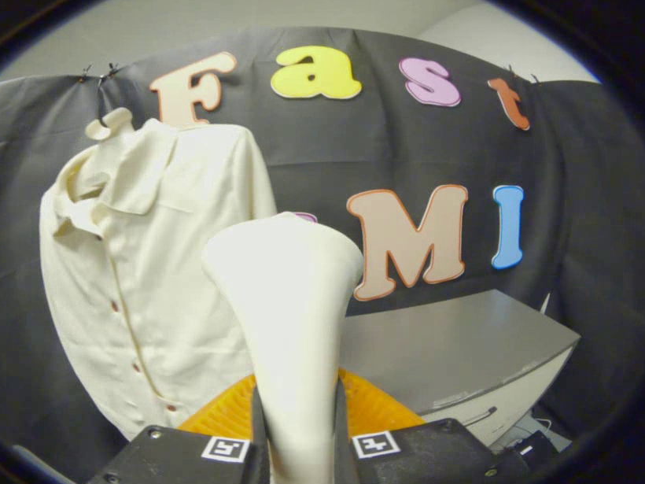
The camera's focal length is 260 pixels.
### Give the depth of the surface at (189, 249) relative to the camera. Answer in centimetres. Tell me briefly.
It's roughly 22.9 cm from the lens.

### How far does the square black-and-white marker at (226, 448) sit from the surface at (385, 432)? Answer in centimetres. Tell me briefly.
It's about 5.4 cm.

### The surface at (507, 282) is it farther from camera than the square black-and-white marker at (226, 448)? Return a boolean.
True

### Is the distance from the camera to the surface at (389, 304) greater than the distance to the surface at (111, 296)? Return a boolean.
True

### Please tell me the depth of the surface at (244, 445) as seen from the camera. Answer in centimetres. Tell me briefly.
Around 5.4 cm.

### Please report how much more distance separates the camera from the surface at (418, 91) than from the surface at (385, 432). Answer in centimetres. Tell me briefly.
The gap is 51.1 cm.

